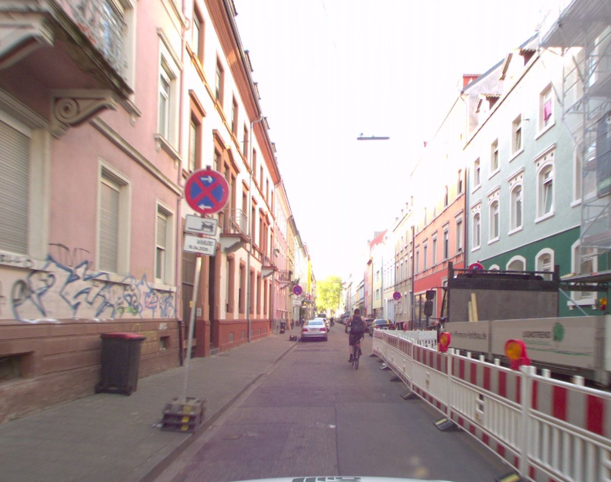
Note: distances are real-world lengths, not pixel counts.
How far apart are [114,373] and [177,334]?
4.12 m

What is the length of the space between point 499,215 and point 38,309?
741 inches

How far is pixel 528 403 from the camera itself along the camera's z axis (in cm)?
347

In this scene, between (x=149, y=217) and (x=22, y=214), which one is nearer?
(x=22, y=214)

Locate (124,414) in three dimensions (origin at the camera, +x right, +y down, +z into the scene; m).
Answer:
(-2.50, 2.36, 5.65)

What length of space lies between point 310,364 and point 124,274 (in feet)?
21.8

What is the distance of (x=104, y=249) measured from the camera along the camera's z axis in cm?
819

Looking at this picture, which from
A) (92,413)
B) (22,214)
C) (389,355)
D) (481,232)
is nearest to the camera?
(92,413)

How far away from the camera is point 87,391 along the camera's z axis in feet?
22.2

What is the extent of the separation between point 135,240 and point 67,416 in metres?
4.40

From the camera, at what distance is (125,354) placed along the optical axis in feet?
23.5

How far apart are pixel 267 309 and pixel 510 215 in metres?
16.6

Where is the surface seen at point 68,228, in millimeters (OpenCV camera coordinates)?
(-3636, -145, 6831)

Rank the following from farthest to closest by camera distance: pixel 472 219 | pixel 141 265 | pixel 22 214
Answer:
pixel 472 219
pixel 141 265
pixel 22 214

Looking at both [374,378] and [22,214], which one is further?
[374,378]

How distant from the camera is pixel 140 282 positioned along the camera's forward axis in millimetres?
9330

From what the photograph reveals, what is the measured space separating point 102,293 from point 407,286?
35632 mm

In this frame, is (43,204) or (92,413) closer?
(92,413)

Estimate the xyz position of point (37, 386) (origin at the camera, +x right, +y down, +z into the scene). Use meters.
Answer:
(-3.60, 1.93, 5.61)

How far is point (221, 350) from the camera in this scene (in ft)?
51.9

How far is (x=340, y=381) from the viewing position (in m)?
9.49

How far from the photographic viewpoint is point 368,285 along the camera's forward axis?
75.7 metres

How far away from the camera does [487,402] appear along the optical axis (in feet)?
14.3
